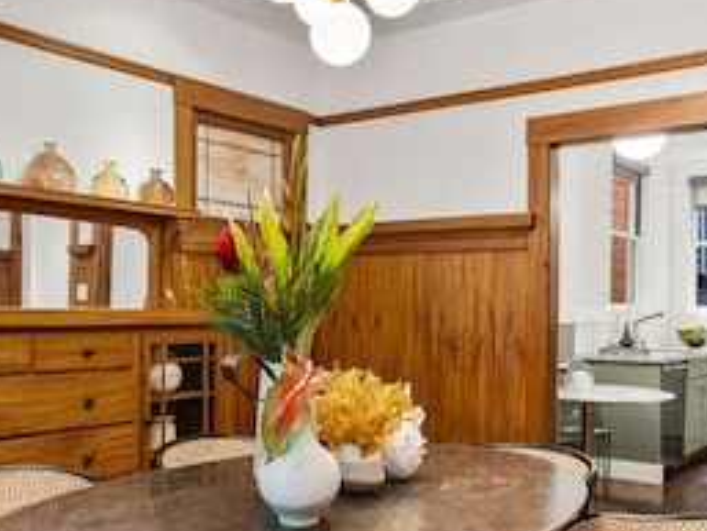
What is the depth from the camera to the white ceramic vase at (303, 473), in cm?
170.9
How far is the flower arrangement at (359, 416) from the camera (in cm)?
205.5
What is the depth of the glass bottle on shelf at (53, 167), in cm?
347.9
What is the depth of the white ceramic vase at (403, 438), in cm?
221.3
